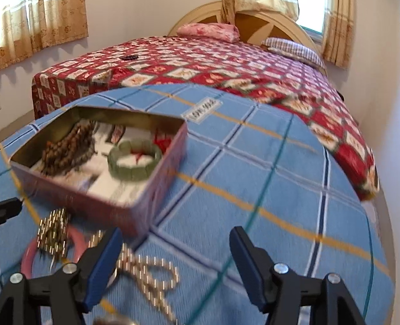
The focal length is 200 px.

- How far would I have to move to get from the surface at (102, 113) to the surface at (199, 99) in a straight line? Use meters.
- Straight line: 0.191 m.
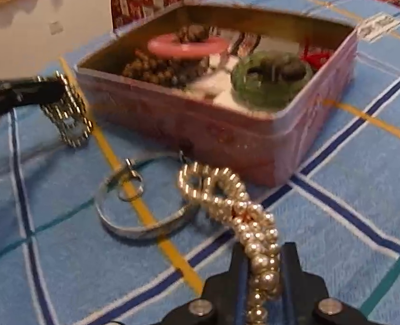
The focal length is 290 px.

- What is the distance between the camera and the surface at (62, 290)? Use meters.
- Maybe 0.134 m.
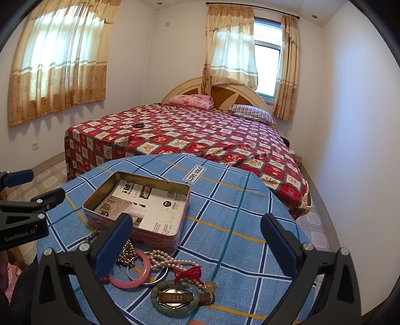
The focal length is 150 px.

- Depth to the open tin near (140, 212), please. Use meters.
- 0.309 m from the camera.
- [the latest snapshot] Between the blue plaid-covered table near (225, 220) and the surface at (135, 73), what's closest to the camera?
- Closer: the blue plaid-covered table near (225, 220)
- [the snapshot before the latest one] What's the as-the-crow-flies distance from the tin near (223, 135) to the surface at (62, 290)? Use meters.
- Somewhere around 0.122 m.
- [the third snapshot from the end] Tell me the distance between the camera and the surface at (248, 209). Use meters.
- Depth: 0.196 m.
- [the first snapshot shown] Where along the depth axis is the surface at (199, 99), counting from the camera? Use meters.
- About 0.381 m from the camera.
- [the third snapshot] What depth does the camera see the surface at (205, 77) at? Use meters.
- The surface at (205, 77) sits about 2.067 m away.
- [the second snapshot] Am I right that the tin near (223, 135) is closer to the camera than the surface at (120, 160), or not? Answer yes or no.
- yes
